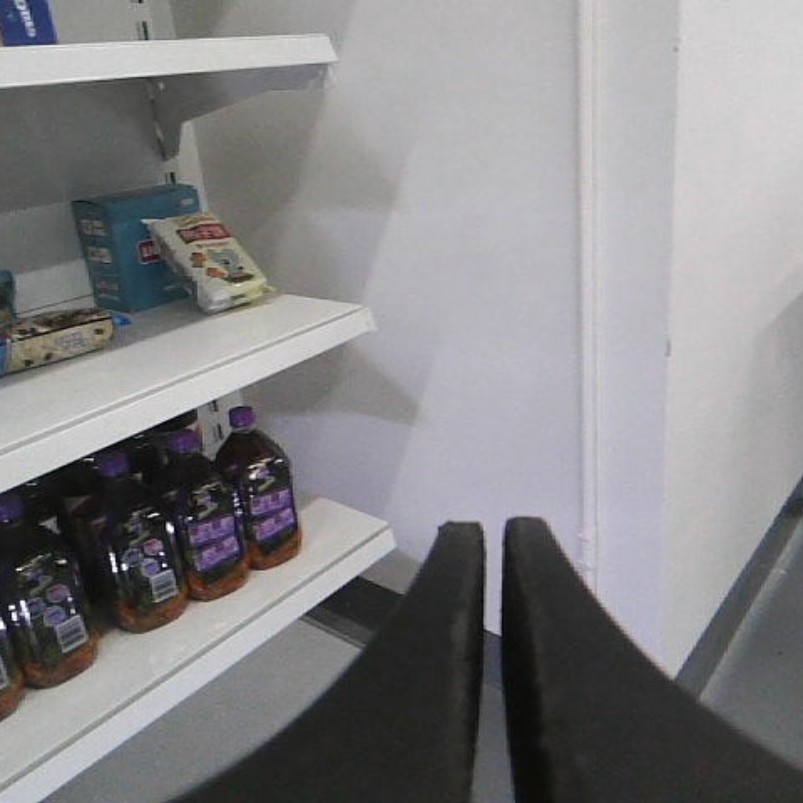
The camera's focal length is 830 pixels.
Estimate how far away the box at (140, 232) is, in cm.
103.8
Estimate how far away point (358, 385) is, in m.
1.339
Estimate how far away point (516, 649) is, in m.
0.072
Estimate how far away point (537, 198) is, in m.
1.028
